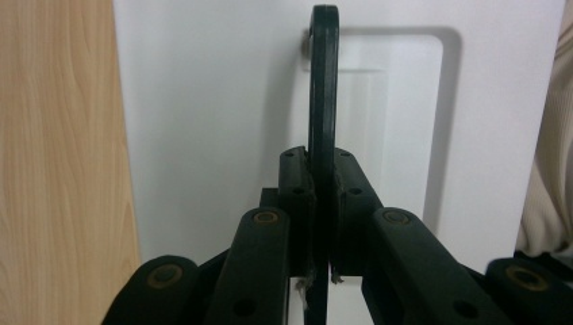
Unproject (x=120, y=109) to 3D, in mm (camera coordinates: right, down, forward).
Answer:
(-188, -61, 332)

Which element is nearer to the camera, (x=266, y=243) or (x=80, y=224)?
(x=266, y=243)

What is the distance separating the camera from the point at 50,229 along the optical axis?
36.5 centimetres

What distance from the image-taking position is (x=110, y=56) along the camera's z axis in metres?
0.324

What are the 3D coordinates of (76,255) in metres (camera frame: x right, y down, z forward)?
(-0.266, 0.117, 0.367)

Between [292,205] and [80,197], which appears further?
[80,197]

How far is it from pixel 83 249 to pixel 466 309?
0.434 metres

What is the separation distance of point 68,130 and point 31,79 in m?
0.070

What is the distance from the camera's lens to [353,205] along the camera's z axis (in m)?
0.078

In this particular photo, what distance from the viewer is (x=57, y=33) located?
32.6 centimetres

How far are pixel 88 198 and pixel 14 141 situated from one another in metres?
0.112

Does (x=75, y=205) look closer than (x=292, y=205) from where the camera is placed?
No

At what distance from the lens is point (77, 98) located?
1.099ft

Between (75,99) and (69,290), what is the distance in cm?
24.4

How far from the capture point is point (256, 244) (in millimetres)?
65

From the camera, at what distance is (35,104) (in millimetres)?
342

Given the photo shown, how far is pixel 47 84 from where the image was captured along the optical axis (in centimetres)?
33.6
